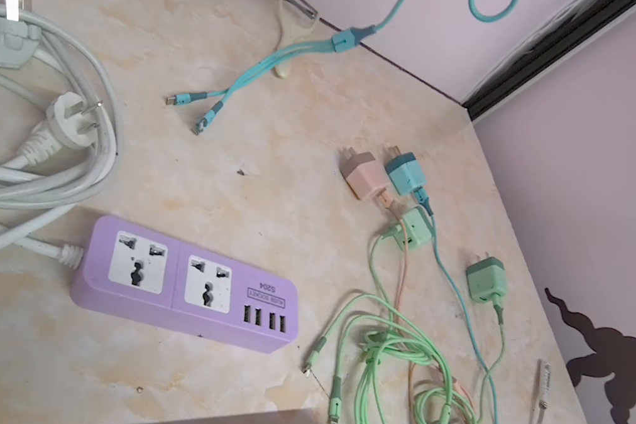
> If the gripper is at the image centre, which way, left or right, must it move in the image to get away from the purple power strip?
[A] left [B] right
B
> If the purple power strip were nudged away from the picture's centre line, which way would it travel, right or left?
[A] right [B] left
B
